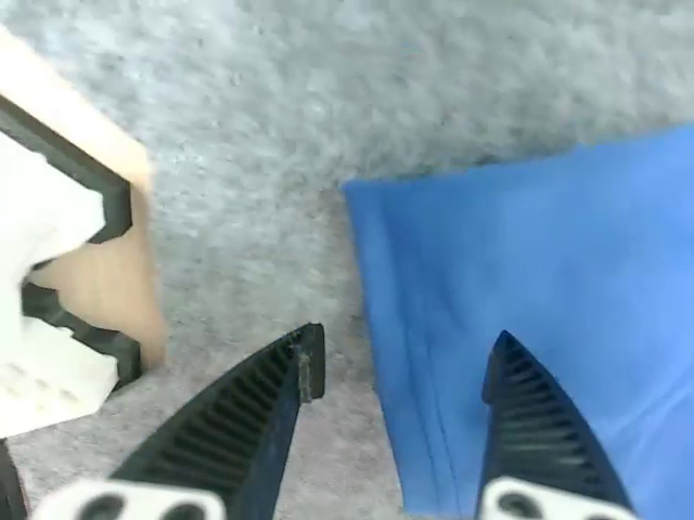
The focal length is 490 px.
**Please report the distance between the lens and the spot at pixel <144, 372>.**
about 162 mm

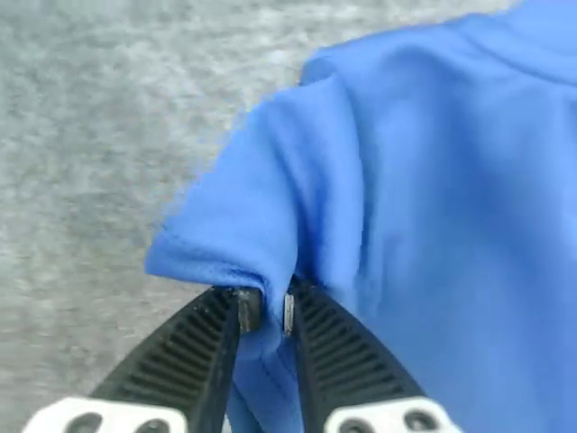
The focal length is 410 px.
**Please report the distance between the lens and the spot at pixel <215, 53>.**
about 127 mm

